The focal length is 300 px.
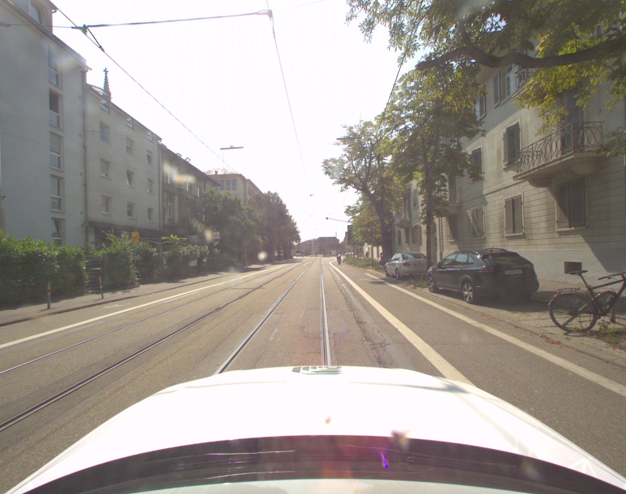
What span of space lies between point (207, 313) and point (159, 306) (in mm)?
2693

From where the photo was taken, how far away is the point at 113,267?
15938 millimetres

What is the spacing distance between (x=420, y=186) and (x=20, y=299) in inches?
653

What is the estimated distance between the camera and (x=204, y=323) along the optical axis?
6.83 metres

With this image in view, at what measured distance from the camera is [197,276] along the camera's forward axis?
25.4m

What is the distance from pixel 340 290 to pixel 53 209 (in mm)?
19422

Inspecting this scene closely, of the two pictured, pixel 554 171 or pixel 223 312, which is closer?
pixel 223 312

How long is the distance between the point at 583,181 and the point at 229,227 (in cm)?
3197

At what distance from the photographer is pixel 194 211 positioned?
134 ft

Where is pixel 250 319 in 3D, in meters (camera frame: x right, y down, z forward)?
(-1.50, 1.71, 7.26)

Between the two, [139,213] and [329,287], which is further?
[139,213]

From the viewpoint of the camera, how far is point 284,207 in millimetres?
65713

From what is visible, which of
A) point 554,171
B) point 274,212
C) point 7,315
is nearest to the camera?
point 7,315

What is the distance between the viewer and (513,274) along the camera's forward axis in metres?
8.01

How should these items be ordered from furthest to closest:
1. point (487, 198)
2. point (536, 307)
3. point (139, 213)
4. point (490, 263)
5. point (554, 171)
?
1. point (139, 213)
2. point (487, 198)
3. point (554, 171)
4. point (490, 263)
5. point (536, 307)

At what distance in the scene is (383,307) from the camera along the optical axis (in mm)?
8383

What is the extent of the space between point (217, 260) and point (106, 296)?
20906 millimetres

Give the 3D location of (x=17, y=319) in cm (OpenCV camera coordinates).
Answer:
(-815, 199, 837)

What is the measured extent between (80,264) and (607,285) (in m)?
17.7

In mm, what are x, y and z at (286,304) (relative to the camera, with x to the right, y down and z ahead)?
(-814, 1735, 9307)

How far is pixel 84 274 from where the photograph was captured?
1416 cm

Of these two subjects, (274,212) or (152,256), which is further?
(274,212)

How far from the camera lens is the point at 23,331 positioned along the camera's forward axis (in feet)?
22.5
